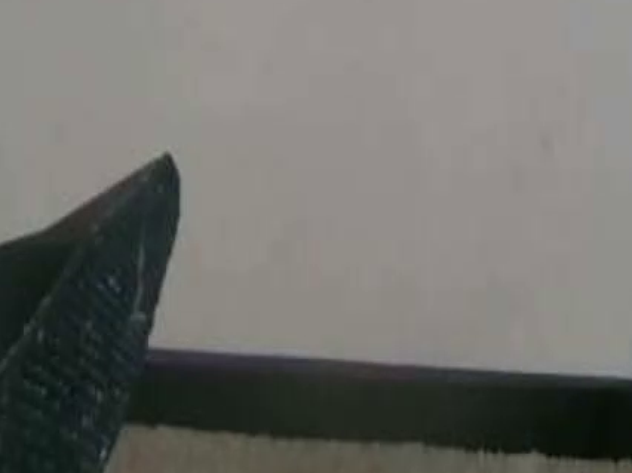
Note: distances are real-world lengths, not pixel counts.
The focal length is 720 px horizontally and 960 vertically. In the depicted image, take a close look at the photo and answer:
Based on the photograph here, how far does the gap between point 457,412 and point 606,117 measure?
207mm

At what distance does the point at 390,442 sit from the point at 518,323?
0.122m

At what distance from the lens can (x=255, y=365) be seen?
572 mm

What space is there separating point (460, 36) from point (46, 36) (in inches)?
10.48

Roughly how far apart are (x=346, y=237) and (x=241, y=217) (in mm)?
75

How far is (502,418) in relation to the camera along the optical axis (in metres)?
0.551

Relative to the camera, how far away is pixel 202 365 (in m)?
0.579

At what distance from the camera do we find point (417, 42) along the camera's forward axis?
1.465ft

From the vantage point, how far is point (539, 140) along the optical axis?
0.462m

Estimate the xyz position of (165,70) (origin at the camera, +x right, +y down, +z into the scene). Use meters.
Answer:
(-0.097, -0.082, 0.484)

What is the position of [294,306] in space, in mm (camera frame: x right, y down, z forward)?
(-14, 38, 552)

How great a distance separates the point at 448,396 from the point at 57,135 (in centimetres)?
31.4

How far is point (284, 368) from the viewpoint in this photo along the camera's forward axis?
1.864 ft

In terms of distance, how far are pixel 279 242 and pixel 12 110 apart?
191mm

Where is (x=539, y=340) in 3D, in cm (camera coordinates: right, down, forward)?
(16.8, 5.9, 53.2)

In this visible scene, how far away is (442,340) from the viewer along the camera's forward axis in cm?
54.3

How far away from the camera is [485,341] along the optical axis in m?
0.538

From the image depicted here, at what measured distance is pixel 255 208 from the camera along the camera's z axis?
52.0cm
